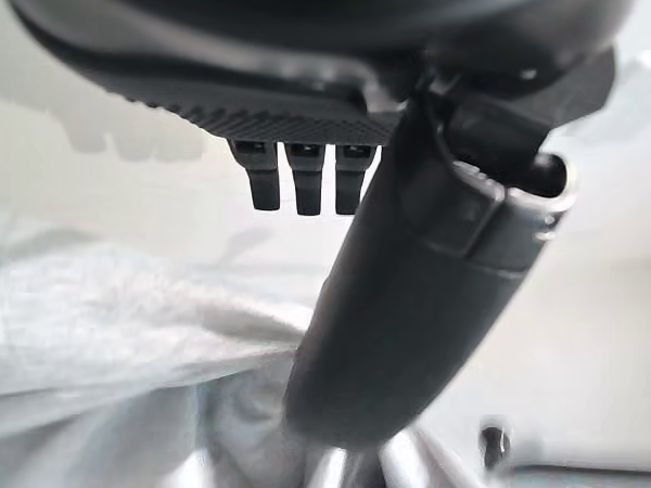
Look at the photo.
[INFO] the spot at 247,95 z distance from camera (cm): 6.0
[INFO] proximity winner the spot at 63,112 vs the spot at 382,136: spot at 382,136
[INFO] depth to the spot at 435,361 (cm): 7.5
[INFO] depth to the spot at 348,328 (cm): 7.6
[INFO] the spot at 0,227 camera depth (cm): 13.1
[INFO] the spot at 330,390 depth estimate (cm): 8.8
[INFO] the spot at 63,112–the spot at 330,390 distance (cm): 24.2
